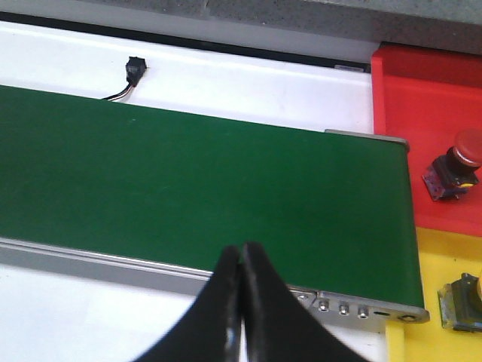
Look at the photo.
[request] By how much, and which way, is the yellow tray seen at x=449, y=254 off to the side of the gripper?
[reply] That's 0.194m to the right.
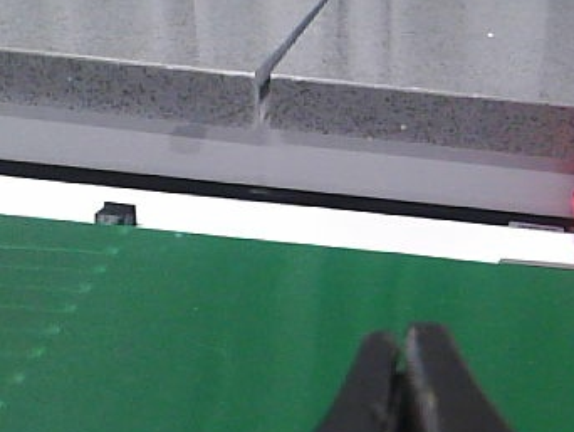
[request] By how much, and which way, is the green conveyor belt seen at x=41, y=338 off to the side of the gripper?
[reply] That's 0.138m to the left.
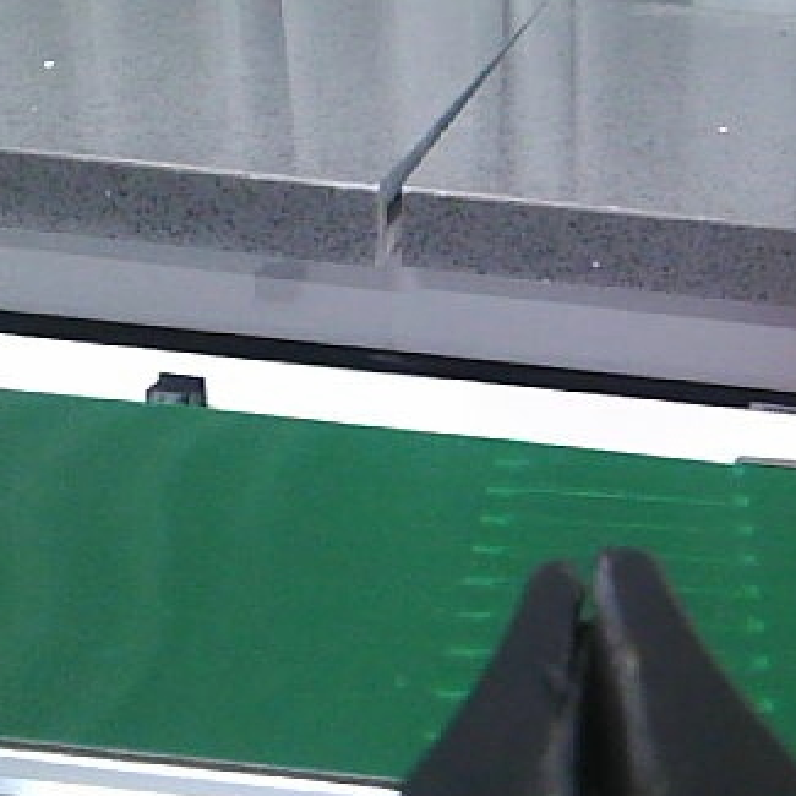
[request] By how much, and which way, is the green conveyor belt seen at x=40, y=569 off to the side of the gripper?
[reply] That's 0.144m to the left.
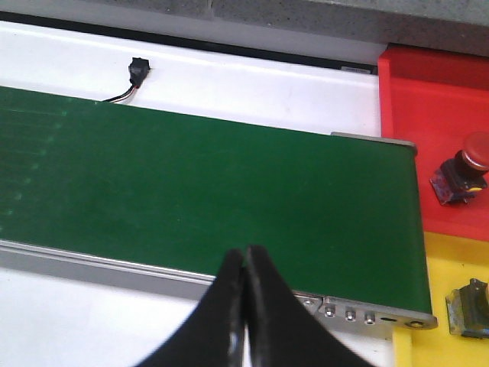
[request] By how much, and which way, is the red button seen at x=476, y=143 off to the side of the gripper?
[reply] That's 0.204m to the right.
